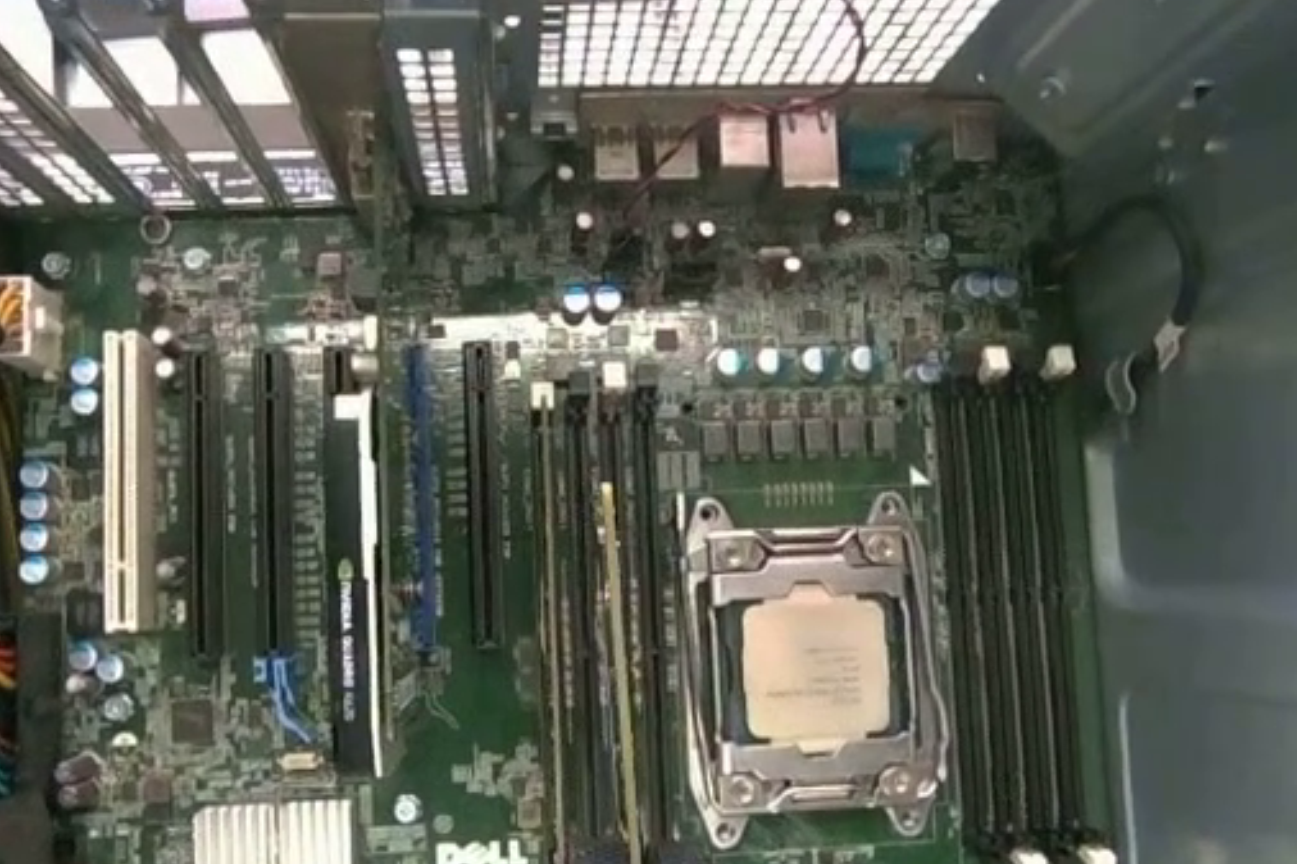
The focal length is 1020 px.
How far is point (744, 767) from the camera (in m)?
0.30
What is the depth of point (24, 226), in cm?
30.1
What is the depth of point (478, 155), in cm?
27.2
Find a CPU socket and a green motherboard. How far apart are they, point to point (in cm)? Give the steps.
CPU socket: at (811, 675), depth: about 29.7 cm
Green motherboard: at (444, 442), depth: about 30.5 cm
Difference in the image plane: about 12.8 cm
Depth difference = 30.5 - 29.7 = 0.8 cm
Distance = sqrt(difference in the image plane^2 + depth difference^2) = sqrt(12.8^2 + 0.8^2) = 12.8 cm
